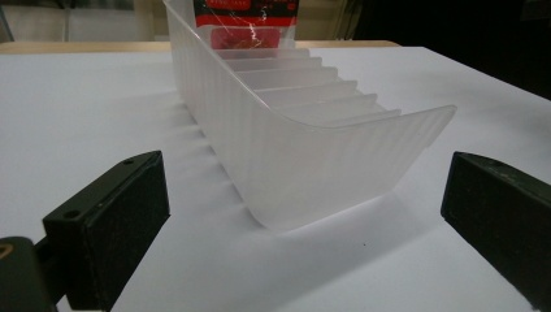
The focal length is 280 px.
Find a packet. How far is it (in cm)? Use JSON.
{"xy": [239, 24], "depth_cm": 25.9}
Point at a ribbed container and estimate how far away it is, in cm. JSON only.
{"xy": [316, 151], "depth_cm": 13.6}
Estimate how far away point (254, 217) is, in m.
0.194
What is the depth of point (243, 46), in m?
0.275
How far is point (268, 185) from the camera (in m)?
0.158
